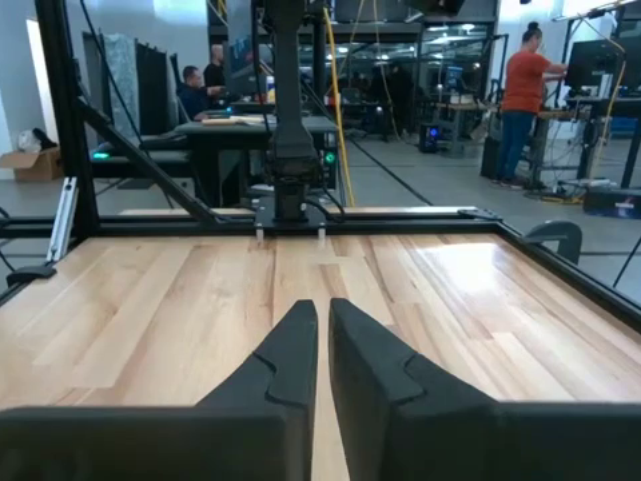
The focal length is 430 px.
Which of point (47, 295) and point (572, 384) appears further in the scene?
point (47, 295)

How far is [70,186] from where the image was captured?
693 mm

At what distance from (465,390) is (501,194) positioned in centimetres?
516.0

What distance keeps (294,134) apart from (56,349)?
1.548 feet

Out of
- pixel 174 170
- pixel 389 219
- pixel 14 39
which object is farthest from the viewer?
pixel 14 39

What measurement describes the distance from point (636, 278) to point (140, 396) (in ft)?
10.65

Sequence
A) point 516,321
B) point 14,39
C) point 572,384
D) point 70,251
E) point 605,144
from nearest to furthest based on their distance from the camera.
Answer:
point 572,384, point 516,321, point 70,251, point 14,39, point 605,144

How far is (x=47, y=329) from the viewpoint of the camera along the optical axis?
0.45 m

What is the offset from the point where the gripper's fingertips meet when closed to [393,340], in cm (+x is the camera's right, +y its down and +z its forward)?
(1.3, -0.1, -2.8)

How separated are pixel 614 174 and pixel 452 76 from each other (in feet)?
7.46

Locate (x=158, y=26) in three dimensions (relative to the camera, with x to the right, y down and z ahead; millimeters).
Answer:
(-1985, -2620, 5104)

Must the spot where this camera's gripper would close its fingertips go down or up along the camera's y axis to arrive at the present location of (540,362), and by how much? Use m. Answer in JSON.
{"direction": "down", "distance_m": 0.097}

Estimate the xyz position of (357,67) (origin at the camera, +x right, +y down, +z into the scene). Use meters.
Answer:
(0.515, -2.493, 6.294)

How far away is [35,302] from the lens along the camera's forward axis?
0.50m

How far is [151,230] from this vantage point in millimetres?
752

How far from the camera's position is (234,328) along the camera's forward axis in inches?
18.31

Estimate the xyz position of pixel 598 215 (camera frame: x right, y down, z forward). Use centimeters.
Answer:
(252.5, -22.4, 413.9)

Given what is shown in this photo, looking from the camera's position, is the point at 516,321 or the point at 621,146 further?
the point at 621,146

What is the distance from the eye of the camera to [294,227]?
2.469 feet

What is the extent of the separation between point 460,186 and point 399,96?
1.90 m

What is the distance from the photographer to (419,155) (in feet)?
22.13

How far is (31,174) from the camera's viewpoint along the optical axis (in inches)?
192.66

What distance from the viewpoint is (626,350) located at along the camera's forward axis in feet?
1.48

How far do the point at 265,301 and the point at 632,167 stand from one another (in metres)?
5.34

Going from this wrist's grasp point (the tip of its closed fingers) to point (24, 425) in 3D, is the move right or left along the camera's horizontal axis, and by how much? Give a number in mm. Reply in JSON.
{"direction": "left", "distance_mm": 24}

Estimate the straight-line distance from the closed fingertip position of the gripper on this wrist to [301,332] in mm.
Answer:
27
